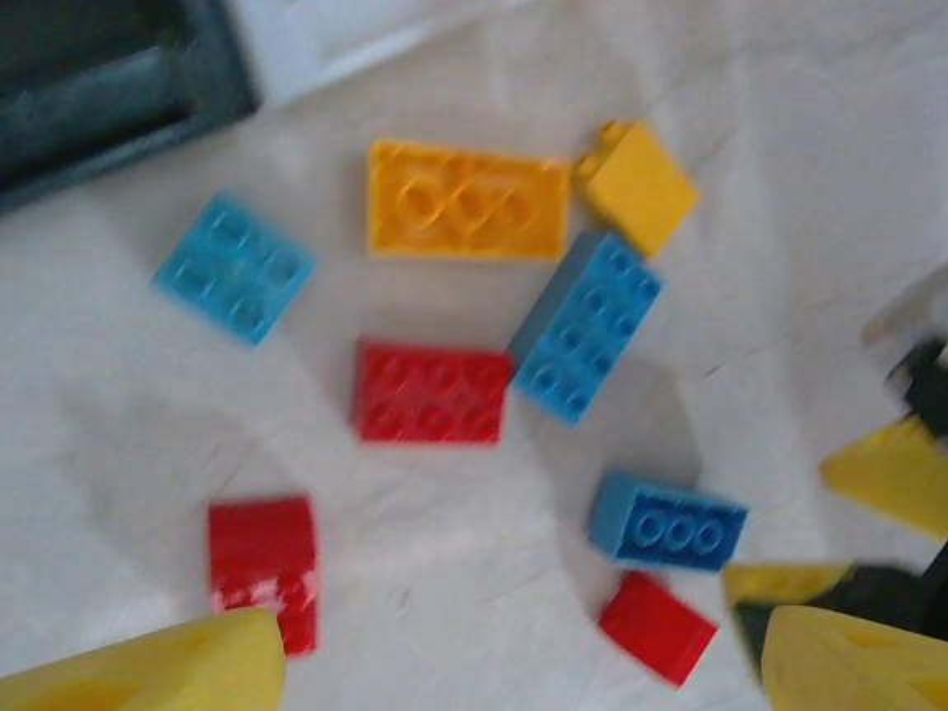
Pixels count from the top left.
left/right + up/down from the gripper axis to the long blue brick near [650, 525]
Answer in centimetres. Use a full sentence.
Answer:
In the gripper's frame, pointing the fingers straight at the long blue brick near [650, 525] calls for a shift of 5 centimeters to the right and 9 centimeters down.
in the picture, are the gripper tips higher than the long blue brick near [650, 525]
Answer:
No.
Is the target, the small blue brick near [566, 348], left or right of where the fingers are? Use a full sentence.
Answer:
Relative to the end effector, the small blue brick near [566, 348] falls on the right.
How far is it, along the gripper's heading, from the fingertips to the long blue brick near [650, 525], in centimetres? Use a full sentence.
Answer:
The approach-axis offset between the TCP and the long blue brick near [650, 525] is 14 centimeters.
